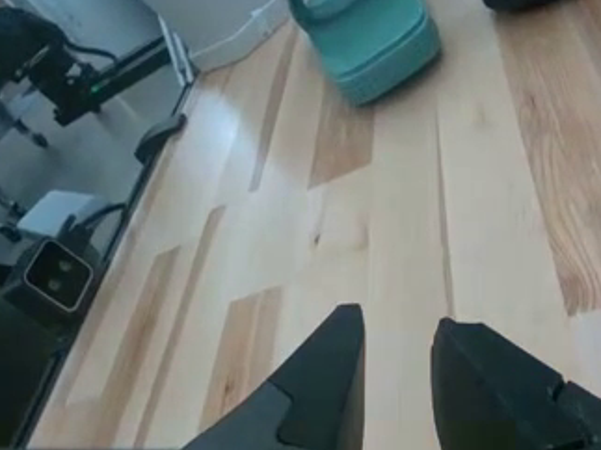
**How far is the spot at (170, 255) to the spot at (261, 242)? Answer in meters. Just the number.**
0.088

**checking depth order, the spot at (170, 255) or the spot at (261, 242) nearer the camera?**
spot at (261, 242)

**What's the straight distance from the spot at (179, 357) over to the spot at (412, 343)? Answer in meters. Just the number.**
0.146

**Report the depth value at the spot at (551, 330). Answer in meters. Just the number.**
0.217

